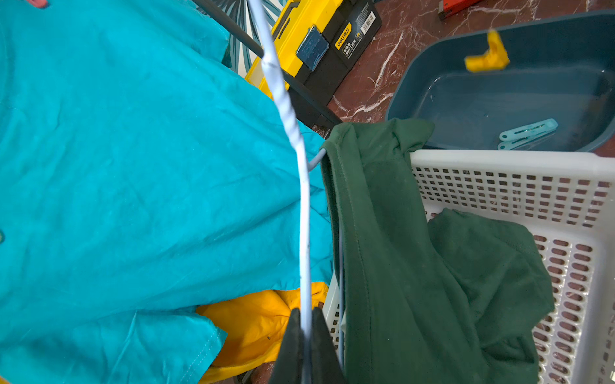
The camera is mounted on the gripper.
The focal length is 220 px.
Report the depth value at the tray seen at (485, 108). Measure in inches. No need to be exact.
Depth: 13 in.
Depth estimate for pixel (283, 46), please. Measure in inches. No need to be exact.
I'd estimate 19 in.
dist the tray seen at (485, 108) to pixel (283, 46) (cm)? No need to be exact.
Close to 40 cm.
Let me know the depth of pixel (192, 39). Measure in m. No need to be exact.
Its depth is about 0.34 m.
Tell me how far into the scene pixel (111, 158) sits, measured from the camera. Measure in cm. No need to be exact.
The camera is 24 cm from pixel (111, 158).
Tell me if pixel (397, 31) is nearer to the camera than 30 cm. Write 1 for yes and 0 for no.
0
